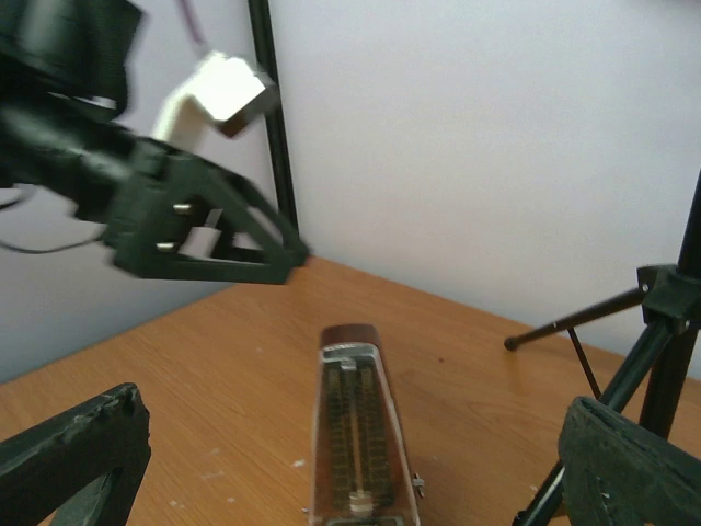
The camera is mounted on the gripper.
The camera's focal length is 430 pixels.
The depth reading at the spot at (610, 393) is 9.7 inches.
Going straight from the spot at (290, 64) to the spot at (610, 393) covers 30.4 inches.
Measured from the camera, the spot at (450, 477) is 15.8 inches away.
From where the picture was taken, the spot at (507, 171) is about 22.9 inches away.
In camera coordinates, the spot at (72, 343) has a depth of 28.2 inches.
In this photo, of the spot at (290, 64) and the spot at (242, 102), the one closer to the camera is the spot at (242, 102).
